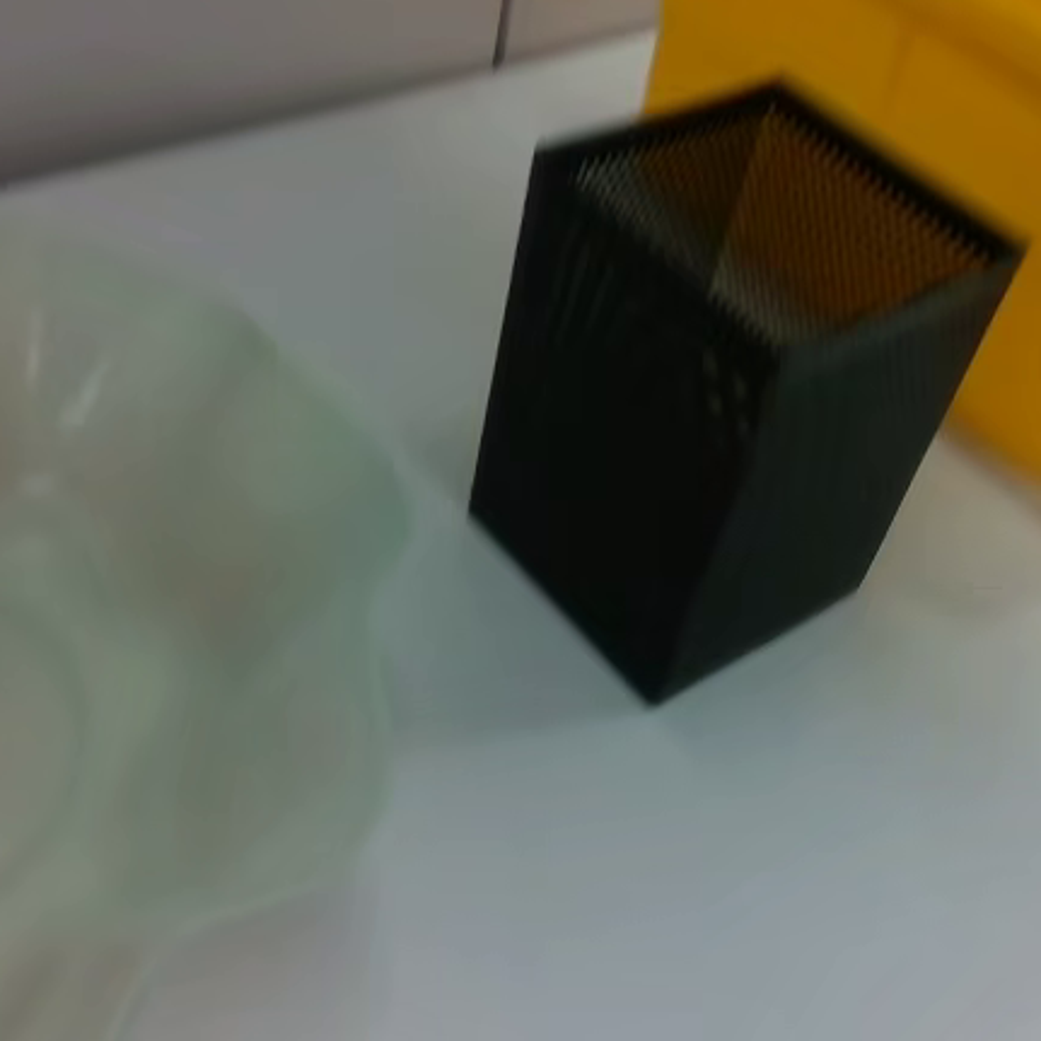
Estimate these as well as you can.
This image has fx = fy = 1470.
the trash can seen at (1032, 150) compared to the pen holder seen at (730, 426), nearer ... pen holder
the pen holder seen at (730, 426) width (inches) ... 4.0
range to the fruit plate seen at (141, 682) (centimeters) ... 31.2
